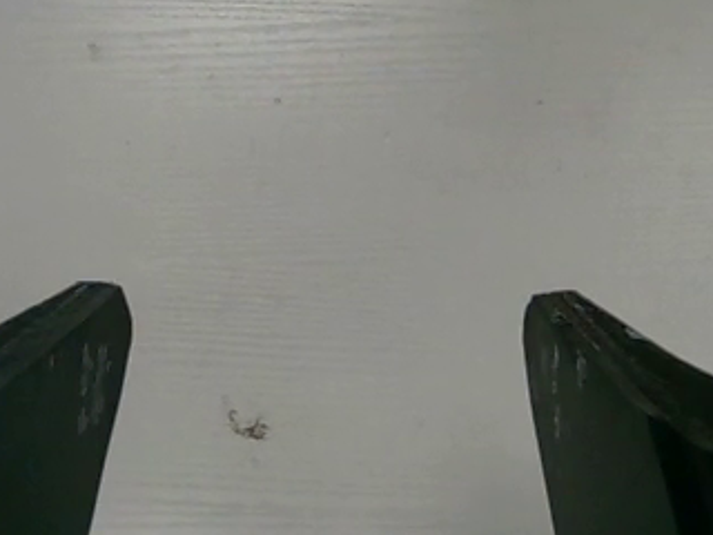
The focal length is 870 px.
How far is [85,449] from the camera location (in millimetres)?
130

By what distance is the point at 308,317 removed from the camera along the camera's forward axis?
341 millimetres

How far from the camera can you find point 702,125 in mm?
334

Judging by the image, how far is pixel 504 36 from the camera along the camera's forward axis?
0.33m

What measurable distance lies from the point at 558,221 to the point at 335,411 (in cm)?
11.3

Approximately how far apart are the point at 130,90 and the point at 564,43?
171mm

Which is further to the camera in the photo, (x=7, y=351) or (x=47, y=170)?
(x=47, y=170)

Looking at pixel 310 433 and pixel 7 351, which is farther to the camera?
pixel 310 433

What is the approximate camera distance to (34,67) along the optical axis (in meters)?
0.34

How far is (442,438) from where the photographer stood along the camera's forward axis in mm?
343

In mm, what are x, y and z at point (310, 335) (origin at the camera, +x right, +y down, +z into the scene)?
(-18, 26, 342)

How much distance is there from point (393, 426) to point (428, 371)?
0.03m

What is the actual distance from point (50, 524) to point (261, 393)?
228 mm

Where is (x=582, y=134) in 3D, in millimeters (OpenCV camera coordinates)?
(88, -51, 335)

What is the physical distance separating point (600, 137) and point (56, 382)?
265mm

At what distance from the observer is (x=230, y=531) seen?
1.139 ft

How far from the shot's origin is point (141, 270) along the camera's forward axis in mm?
342

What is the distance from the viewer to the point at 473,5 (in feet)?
1.09

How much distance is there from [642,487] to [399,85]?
0.26m

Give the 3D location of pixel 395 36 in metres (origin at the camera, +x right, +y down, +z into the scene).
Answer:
(0.015, -0.090, 0.334)

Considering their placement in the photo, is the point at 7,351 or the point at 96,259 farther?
the point at 96,259
